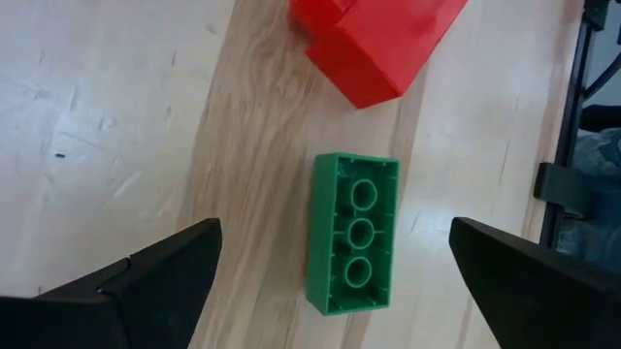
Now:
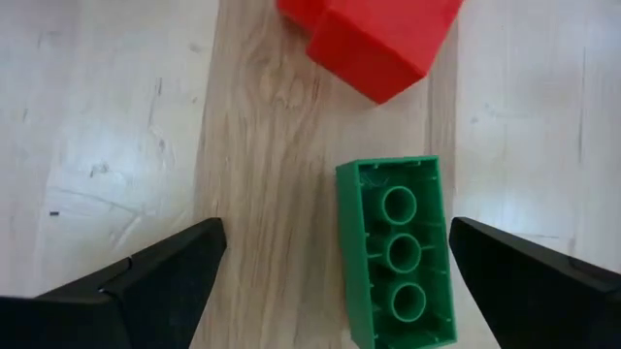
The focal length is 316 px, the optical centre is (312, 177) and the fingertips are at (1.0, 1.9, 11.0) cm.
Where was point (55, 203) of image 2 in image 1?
[62, 146]
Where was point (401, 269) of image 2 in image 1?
[356, 246]
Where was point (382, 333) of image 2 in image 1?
[334, 293]
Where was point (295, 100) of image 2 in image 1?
[290, 92]
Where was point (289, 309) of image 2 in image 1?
[257, 270]
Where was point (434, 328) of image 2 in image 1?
[373, 294]
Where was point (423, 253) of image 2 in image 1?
[375, 236]
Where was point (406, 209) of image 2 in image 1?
[367, 199]
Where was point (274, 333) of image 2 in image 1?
[241, 290]
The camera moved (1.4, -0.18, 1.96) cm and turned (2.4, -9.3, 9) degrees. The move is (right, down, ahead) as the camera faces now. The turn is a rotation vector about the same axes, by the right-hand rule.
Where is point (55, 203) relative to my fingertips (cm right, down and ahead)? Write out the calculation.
In image 1: (62, 146)
Lens distortion: small
Corrected for the turn = (62, 146) rotated by (-2.4, 9.3, -9) degrees = (136, 193)
Parallax in x = 136 − 55 = 81 px
Pixels from centre = 136 − 312 = -176 px
Depth = (focal length × move right − pixels from centre × move ahead) / parallax = (316 × 1.4 − (-176) × 1.96) / 81 = (442.4 − (-344.96)) / 81 = 787.36 / 81 = 9.7 cm
Right of the camera = (x − centre x) × depth / focal length = (55 − 312) × 9.7 / 316 = -7.9 cm
Down from the camera = (y − centre y) × depth / focal length = (203 − 177) × 9.7 / 316 = 0.8 cm
From the fingertips = (right, down, depth) − fingertips = (-7.9, 0.8, 9.7) − (1.0, 1.9, 11.0) = (-8.9, -1.1, -1.3) cm
If I closed now, would that point be between the fingertips? no
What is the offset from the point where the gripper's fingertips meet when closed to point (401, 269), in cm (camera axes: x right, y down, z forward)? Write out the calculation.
In image 1: (356, 246)
Lens distortion: small
Corrected for the turn = (356, 246) rotated by (-2.4, 9.3, -9) degrees = (423, 251)
Parallax in x = 423 − 401 = 22 px
Pixels from centre = 423 − 312 = 111 px
Depth = (focal length × move right − pixels from centre × move ahead) / parallax = (316 × 1.4 − 111 × 1.96) / 22 = (442.4 − 217.56) / 22 = 224.84 / 22 = 10.2 cm
Right of the camera = (x − centre x) × depth / focal length = (401 − 312) × 10.2 / 316 = 2.9 cm
Down from the camera = (y − centre y) × depth / focal length = (269 − 177) × 10.2 / 316 = 3.0 cm
From the fingertips = (right, down, depth) − fingertips = (2.9, 3.0, 10.2) − (1.0, 1.9, 11.0) = (1.9, 1.1, -0.8) cm
If I closed now, would that point be between the fingertips? yes
